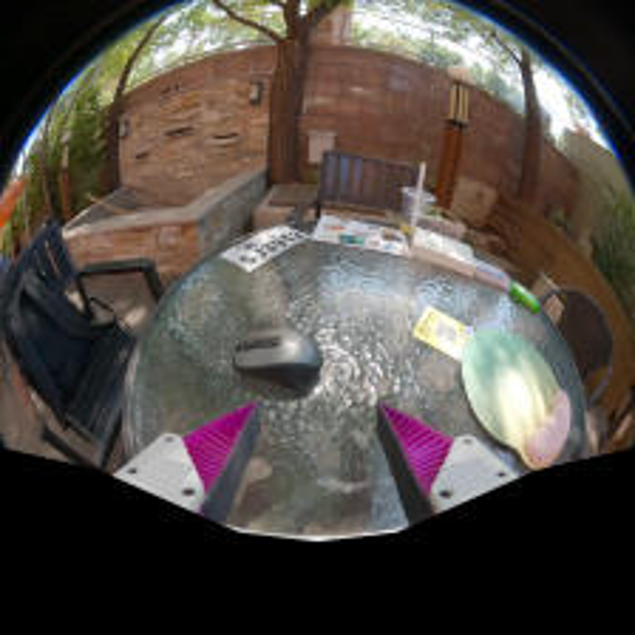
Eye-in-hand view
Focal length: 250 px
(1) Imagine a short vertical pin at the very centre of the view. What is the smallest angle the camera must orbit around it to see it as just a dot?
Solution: 47°
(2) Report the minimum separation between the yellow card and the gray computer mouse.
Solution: 14.8 centimeters
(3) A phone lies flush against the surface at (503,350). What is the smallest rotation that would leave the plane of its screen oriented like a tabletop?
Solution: 1°
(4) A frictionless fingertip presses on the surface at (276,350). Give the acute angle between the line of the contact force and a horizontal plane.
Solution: 73°
